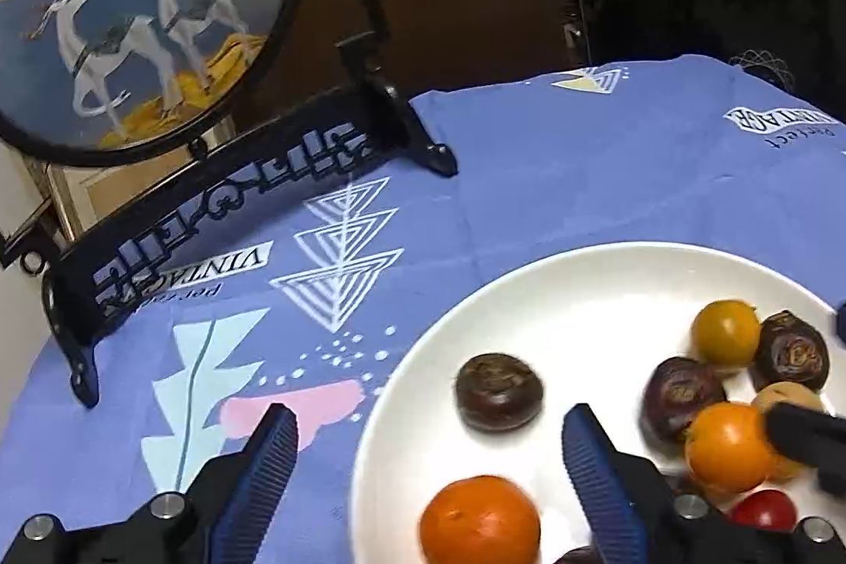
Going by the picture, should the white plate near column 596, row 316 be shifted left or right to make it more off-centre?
right
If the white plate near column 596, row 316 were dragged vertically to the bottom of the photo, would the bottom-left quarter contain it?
no
